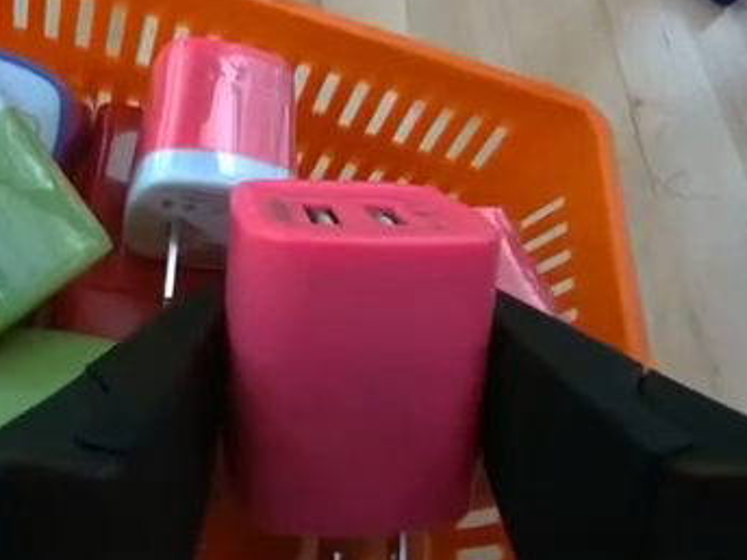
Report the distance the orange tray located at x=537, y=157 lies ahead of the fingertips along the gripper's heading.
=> 6.1 centimeters
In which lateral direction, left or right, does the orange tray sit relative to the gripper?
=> Right
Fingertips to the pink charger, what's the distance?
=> 2.9 centimeters
